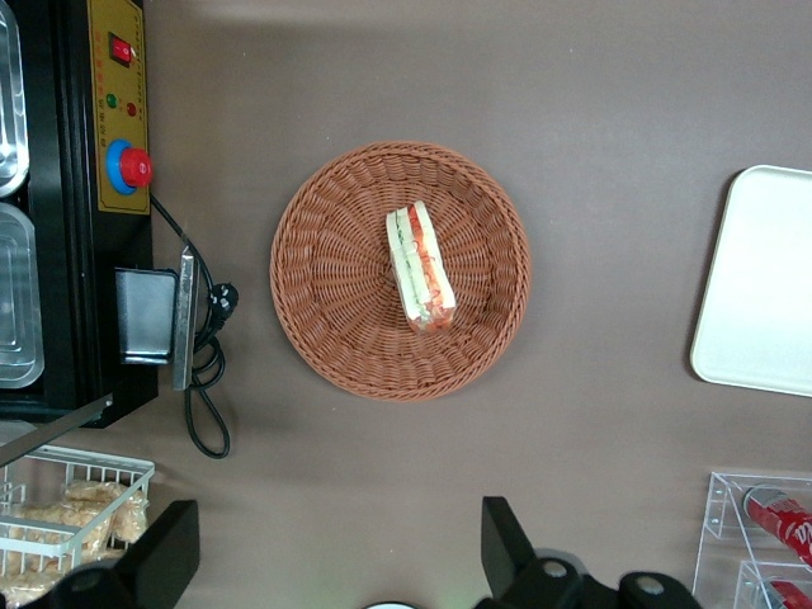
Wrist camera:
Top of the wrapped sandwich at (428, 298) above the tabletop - 0.122 m
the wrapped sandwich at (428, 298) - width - 0.048 m
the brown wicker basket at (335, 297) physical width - 0.287 m
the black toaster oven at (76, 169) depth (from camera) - 0.465 m
